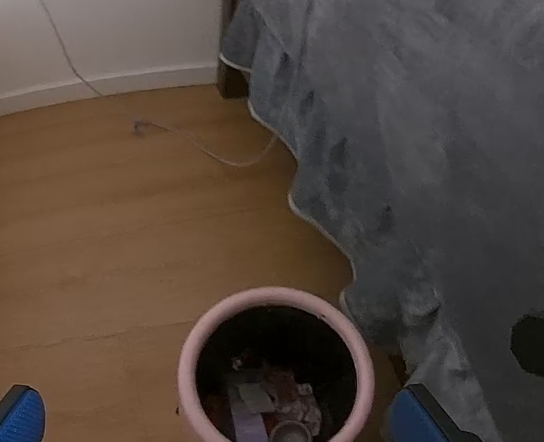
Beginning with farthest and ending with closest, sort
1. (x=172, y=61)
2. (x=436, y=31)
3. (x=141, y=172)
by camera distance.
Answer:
(x=172, y=61) > (x=141, y=172) > (x=436, y=31)

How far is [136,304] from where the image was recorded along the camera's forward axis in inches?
23.87

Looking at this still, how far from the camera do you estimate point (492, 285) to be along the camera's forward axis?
0.933ft

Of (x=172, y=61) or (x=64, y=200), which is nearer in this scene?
(x=64, y=200)

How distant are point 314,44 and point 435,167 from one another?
0.253 m

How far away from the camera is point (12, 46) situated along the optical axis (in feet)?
2.537

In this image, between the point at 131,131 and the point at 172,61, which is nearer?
the point at 131,131

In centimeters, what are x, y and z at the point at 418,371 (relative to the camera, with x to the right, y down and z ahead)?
(15.0, 14.5, 37.9)

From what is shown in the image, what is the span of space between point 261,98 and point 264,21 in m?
0.134

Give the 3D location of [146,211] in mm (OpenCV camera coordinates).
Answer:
(-226, -20, 731)

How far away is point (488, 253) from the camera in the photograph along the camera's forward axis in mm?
286

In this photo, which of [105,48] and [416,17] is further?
[105,48]

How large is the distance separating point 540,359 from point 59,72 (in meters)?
1.063

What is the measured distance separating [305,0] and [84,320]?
55.6 cm

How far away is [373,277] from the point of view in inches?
17.35

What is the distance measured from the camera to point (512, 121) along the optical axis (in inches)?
9.85

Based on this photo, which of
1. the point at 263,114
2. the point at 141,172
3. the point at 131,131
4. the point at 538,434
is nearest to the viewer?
the point at 538,434

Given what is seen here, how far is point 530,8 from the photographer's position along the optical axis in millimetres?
228

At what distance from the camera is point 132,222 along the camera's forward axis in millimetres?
710

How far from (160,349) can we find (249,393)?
17.6cm

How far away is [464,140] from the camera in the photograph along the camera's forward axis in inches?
11.60

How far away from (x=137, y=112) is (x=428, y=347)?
821 millimetres

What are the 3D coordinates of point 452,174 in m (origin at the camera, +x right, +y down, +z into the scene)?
(0.146, -0.040, 0.313)
